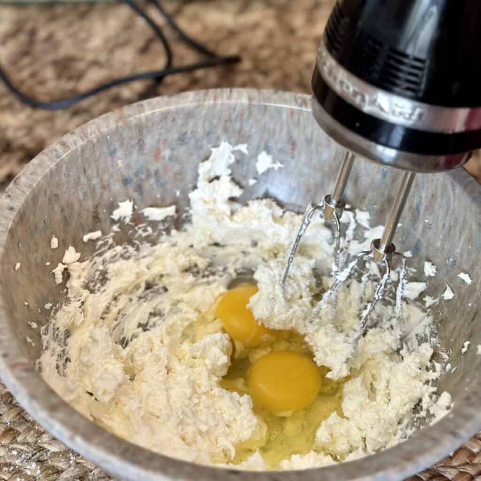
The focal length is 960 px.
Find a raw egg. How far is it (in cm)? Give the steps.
Position in the image: (284, 381)
Edge pixels: (247, 384), (321, 378)
Span in the image = √((321 - 247)² + (384 - 378)²) = 74 px
True span ≈ 4.0 cm
Distance from the camera = focal length · true span / span in the image = 960 · 4.0 / 74 = 51.9 cm
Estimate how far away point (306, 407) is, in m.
0.52
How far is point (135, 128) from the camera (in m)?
0.52
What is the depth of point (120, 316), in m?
0.54
